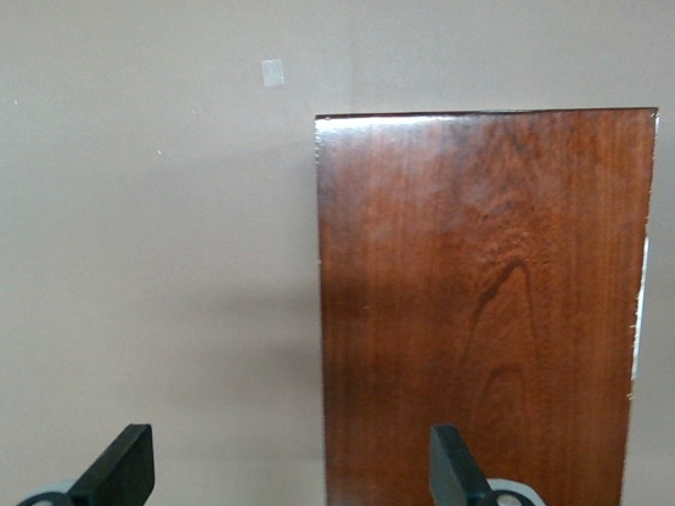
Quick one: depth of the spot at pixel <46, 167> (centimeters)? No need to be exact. The depth is 58 centimeters.
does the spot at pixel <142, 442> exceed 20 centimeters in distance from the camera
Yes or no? No.
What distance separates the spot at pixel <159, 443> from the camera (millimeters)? Roughly 634 millimeters from the viewpoint.
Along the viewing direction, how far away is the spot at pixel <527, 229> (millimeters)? That's 373 millimeters.
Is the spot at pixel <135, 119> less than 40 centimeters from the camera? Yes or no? No.
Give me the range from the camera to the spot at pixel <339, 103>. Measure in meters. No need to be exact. It's 0.56 meters away.
